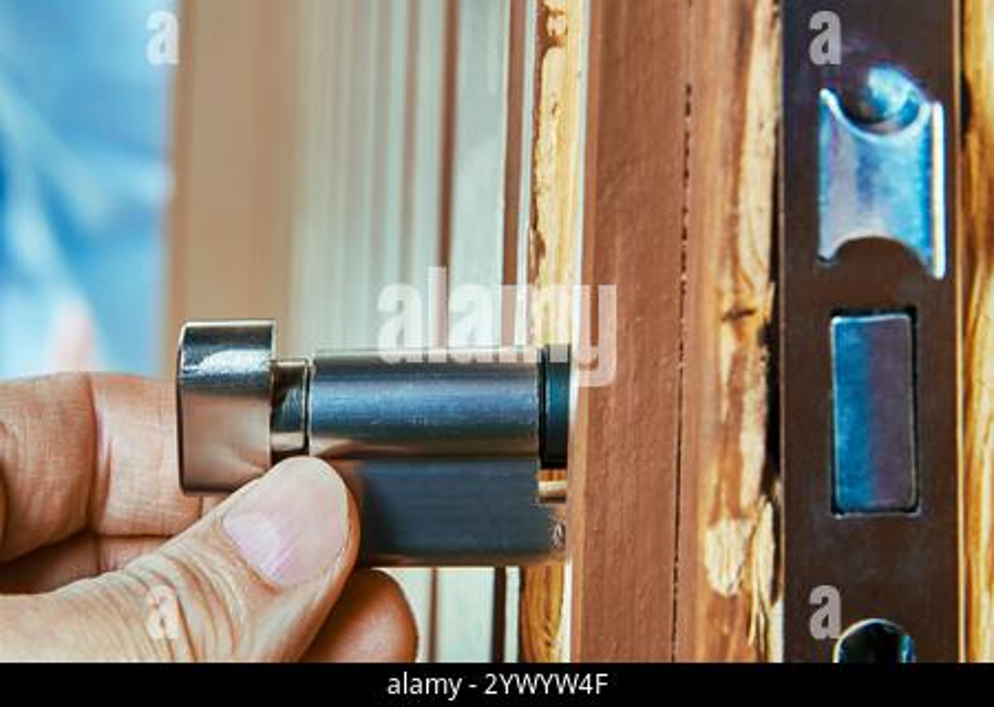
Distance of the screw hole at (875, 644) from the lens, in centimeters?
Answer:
23.8 centimeters
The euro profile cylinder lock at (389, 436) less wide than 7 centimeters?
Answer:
yes
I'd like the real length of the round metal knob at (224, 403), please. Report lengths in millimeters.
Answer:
27 millimeters
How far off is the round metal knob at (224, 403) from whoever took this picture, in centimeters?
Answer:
29.8 centimeters
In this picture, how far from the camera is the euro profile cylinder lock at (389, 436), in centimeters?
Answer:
29.9 centimeters
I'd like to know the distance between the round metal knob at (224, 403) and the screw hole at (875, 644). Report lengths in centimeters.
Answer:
11.2 centimeters
